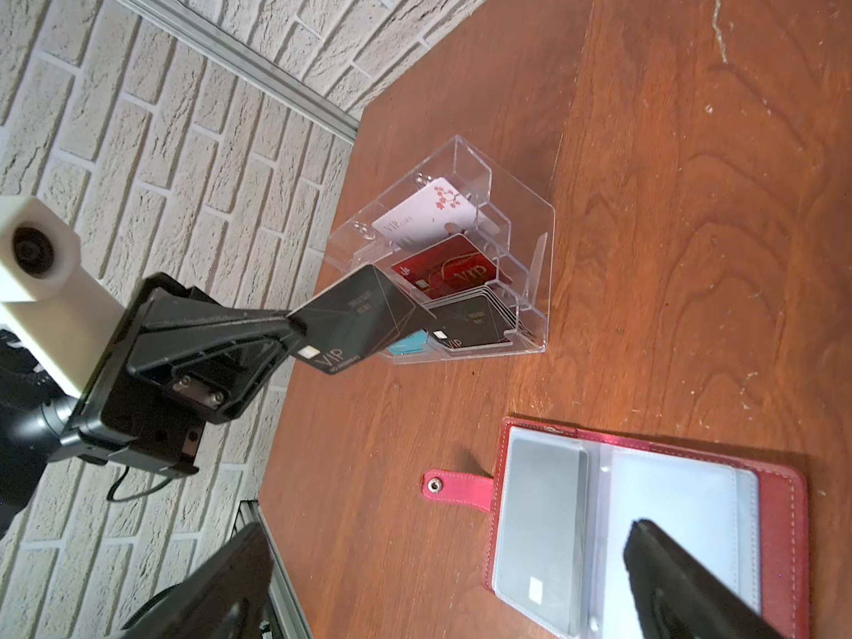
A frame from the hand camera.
Holding the gripper still, which way must the black card located at (361, 319) be shifted, left or right as the camera sees it, to end up at the gripper? Answer: right
Swiping the black card located at (361, 319) toward the gripper: left or right, from the camera's view? Answer: right
If you crop this photo a little at a time from the top edge, which of the black card located at (361, 319) or the grey card located at (542, 522) gets cut off first? Answer: the black card
